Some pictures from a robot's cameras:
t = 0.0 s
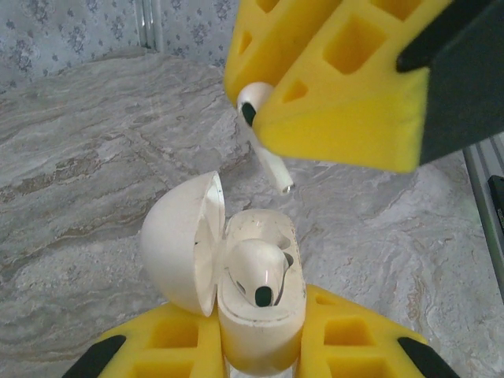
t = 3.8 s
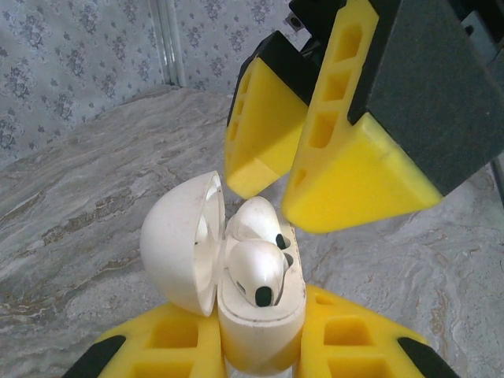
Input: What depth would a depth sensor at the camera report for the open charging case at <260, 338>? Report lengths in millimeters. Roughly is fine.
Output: 63 mm.
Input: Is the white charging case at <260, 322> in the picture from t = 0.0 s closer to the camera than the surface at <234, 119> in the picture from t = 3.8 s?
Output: Yes.
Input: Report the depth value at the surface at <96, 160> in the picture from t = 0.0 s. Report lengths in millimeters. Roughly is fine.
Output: 380 mm.
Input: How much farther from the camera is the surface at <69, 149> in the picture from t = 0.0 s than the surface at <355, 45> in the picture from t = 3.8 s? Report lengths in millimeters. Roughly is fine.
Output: 306 mm.
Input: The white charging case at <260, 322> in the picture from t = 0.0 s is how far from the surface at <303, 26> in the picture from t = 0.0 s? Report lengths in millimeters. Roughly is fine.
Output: 72 mm.
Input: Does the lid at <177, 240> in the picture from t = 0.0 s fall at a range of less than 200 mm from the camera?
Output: Yes.
